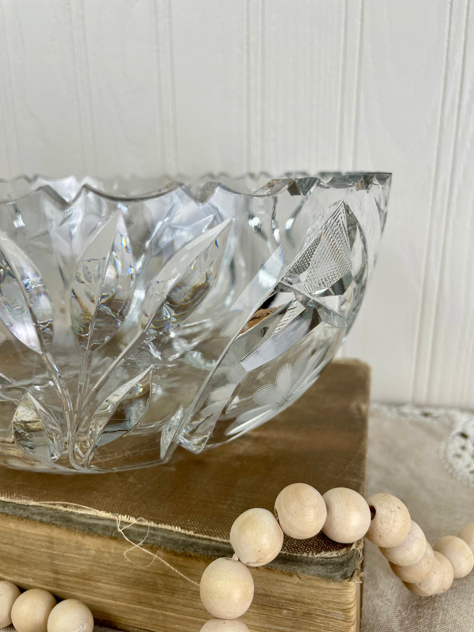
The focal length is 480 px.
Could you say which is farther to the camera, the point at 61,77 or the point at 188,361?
the point at 61,77

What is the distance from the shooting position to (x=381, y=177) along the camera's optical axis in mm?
297

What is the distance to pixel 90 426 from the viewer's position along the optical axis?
26 centimetres

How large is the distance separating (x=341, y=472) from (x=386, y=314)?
0.33 m

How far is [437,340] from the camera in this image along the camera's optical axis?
593 millimetres

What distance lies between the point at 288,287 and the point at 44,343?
5.4 inches

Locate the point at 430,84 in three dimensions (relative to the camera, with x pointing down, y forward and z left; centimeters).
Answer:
(-25, 52, -21)

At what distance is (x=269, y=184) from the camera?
11.0 inches

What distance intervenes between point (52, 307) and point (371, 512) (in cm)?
21

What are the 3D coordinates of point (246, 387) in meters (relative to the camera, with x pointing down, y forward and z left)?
(0.04, 0.27, -0.01)

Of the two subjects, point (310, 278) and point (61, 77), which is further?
point (61, 77)

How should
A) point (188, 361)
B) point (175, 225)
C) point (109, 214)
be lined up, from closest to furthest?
point (109, 214) → point (188, 361) → point (175, 225)

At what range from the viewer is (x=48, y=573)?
30 centimetres

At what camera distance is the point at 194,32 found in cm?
56

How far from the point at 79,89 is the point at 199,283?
0.48 metres

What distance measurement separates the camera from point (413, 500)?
413mm

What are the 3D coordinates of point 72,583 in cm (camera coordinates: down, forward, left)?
(16, 29, 10)

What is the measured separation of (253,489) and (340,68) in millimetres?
466

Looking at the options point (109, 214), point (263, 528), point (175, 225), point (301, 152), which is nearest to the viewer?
point (263, 528)

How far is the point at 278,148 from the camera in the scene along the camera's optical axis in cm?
57

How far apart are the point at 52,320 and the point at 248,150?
0.40 metres

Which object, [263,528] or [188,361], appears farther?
[188,361]

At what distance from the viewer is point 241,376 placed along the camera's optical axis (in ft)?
0.86
